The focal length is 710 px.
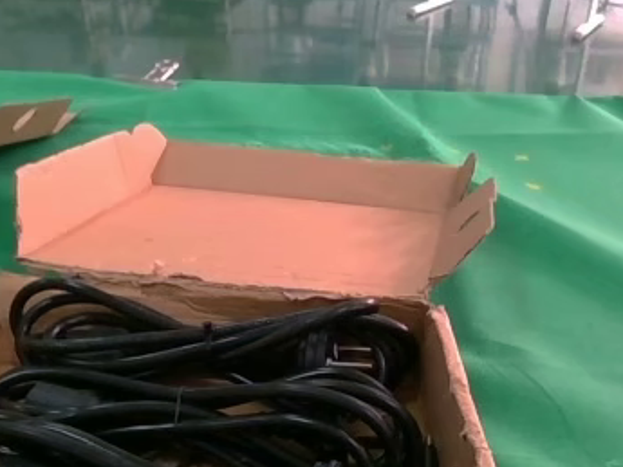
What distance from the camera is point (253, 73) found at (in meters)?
2.654

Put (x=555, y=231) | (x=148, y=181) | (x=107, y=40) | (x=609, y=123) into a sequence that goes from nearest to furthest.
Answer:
(x=555, y=231), (x=148, y=181), (x=609, y=123), (x=107, y=40)

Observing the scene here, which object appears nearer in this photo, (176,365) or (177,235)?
(176,365)

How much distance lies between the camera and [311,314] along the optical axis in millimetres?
314

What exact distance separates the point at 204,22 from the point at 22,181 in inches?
115.28

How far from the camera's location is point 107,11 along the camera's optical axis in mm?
3296

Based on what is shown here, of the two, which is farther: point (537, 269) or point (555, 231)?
point (555, 231)

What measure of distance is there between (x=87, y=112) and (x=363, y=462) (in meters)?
0.478

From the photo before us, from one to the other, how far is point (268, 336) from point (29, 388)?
0.113m

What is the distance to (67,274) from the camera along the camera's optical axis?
37.5 cm

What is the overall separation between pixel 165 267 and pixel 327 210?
0.470ft

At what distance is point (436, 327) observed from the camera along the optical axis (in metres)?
0.308

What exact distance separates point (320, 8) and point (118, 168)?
10.092ft

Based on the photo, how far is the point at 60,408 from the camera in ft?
1.000

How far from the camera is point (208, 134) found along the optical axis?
0.614 metres

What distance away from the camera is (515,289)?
422mm

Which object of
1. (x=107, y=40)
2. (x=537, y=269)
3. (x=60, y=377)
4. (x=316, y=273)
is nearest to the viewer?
(x=60, y=377)

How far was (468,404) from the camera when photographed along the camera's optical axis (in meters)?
0.259

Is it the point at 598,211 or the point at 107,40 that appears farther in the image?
the point at 107,40

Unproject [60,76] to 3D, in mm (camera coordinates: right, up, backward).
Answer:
(-258, 161, -736)

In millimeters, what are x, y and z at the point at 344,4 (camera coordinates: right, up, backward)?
(155, 1093, -3433)

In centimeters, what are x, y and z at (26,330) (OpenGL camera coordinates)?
(-14.0, -4.8, -34.6)

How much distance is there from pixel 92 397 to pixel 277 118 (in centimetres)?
38.7
